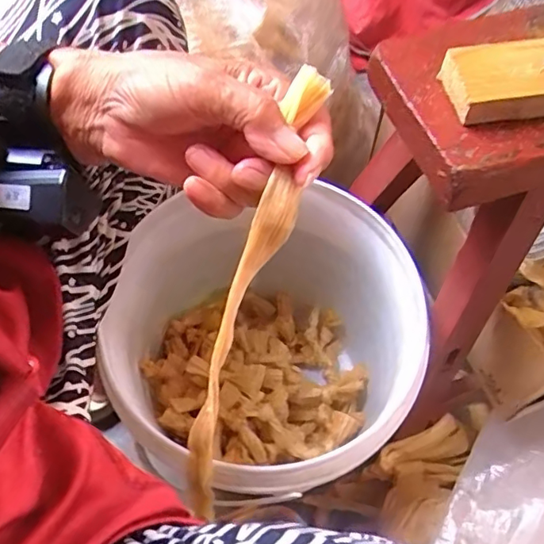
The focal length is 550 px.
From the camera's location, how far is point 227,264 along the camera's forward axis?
565 millimetres

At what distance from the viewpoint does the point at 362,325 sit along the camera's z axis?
57.0 centimetres

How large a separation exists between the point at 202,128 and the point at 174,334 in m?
0.362

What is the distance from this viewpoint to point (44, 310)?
1.042ft

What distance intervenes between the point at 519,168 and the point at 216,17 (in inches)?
12.21

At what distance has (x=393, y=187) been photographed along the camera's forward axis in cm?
50.2

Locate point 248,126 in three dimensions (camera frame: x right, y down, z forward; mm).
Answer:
(-11, -66, 250)

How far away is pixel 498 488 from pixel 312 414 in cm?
19.1

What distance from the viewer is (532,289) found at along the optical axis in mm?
484

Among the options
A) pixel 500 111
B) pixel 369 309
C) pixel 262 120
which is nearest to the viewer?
pixel 262 120

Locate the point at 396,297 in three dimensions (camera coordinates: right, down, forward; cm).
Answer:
(11.0, 2.3, 48.4)

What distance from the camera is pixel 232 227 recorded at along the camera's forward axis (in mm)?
530

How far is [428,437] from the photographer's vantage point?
21.98 inches

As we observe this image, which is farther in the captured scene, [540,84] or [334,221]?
[334,221]

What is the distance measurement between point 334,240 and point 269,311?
0.516ft

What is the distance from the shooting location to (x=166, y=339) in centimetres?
59.0

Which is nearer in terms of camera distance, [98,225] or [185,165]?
[185,165]

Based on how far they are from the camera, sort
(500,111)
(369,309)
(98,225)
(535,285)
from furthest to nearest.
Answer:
1. (369,309)
2. (535,285)
3. (98,225)
4. (500,111)

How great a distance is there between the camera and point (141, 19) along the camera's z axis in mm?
379

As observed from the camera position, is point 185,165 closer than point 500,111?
Yes

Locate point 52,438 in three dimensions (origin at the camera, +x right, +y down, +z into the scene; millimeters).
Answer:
(-112, 85, 280)

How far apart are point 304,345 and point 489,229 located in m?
0.325

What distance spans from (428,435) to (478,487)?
8.1 cm
